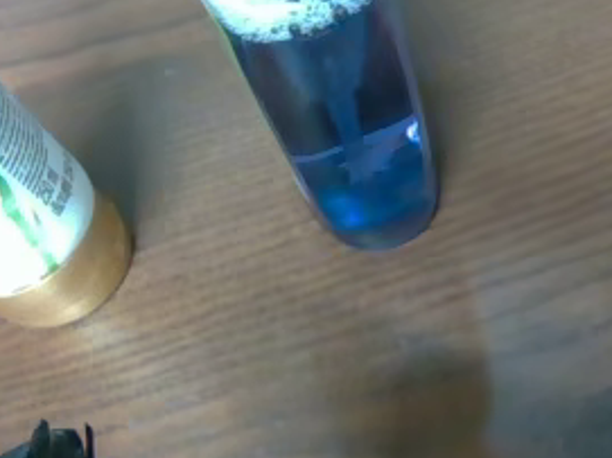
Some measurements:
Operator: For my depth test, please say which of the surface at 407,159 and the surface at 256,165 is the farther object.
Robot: The surface at 256,165.
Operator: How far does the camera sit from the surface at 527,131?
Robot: Approximately 237mm.
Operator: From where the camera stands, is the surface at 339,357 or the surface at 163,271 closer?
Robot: The surface at 339,357.
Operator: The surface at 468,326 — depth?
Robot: Approximately 206mm.
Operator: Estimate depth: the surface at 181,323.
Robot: Approximately 235mm.
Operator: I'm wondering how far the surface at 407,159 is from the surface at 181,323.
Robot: Approximately 88mm.
